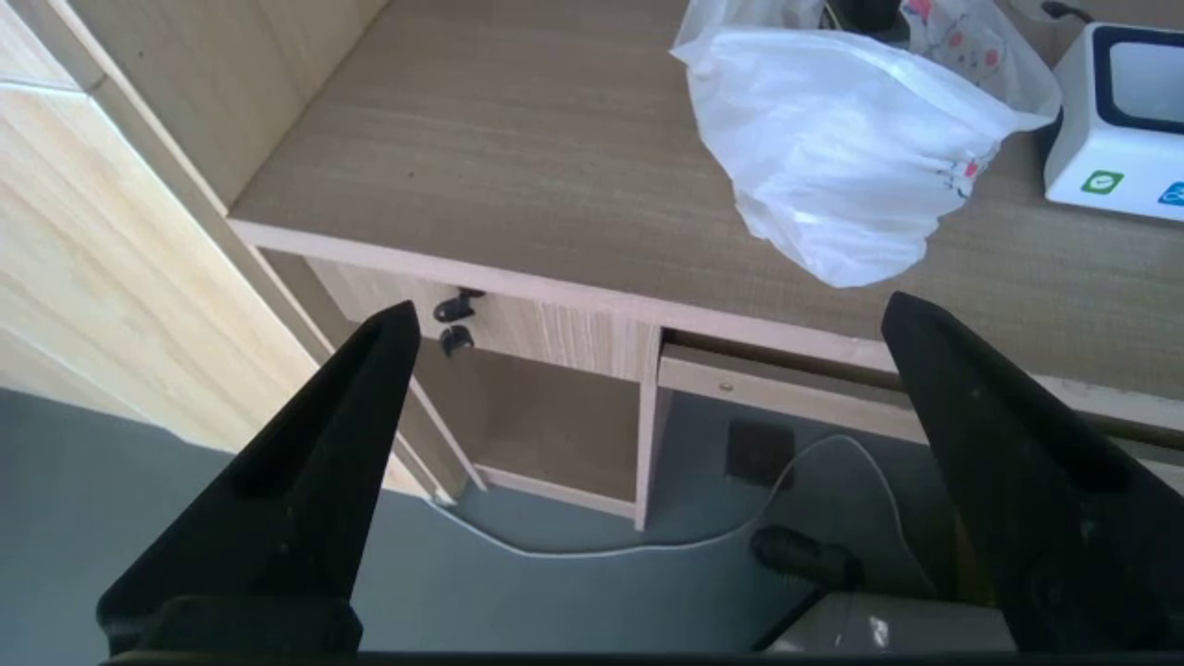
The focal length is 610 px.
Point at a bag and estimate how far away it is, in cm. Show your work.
Position in the image: (853, 126)
Edges: (865, 37), (865, 283)
Apparent size = 283 − 37 = 246 px
Actual size ≈ 13.1 cm
Distance = focal length × actual size / apparent size = 610 × 13.1 / 246 = 32.5 cm
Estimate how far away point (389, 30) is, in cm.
55.2
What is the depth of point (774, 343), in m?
0.389
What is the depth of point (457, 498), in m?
1.049
